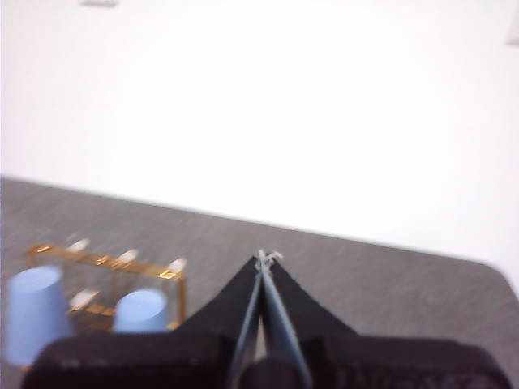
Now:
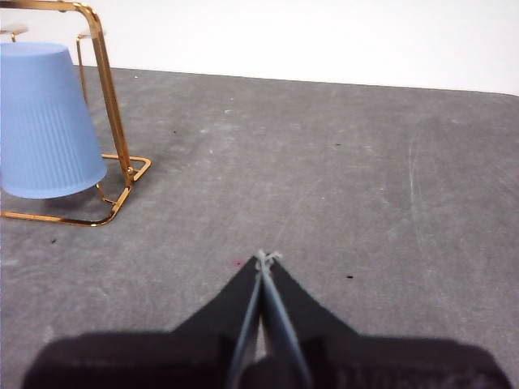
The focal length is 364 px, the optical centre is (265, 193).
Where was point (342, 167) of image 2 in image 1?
hidden
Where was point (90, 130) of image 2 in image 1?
hidden
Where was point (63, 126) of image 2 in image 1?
hidden
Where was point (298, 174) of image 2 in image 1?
hidden
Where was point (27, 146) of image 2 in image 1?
hidden
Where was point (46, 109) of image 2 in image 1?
hidden
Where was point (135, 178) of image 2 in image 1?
hidden
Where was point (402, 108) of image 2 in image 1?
[394, 277]
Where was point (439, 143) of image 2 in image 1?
[415, 326]
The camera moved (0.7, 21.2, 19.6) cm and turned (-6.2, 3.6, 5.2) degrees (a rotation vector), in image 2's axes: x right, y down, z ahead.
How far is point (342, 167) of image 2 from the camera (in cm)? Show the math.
Same point in image 1: hidden, so can't triangulate
Depth by eye ≈ 43.6 cm
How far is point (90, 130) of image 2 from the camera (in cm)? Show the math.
Same point in image 1: hidden, so can't triangulate
Depth by eye ≈ 30.7 cm
